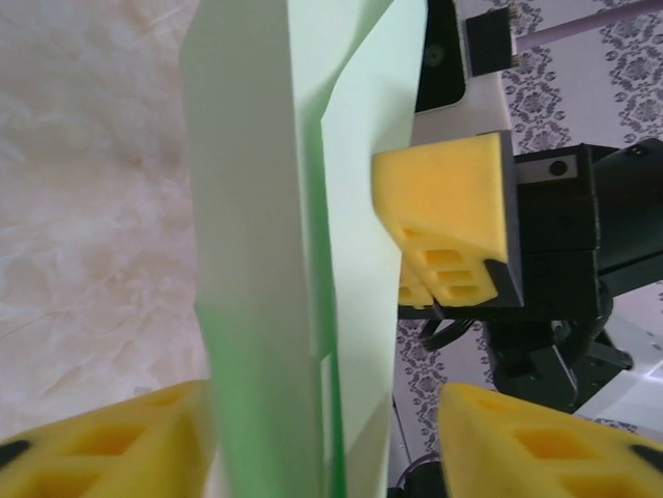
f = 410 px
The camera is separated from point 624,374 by 23.8 centimeters.
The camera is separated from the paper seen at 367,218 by 8.5 centimeters.
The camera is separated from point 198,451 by 8.3 centimeters.
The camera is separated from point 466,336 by 70.5 centimeters.
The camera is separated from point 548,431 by 7.0 centimeters.
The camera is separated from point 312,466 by 8.0 centimeters.
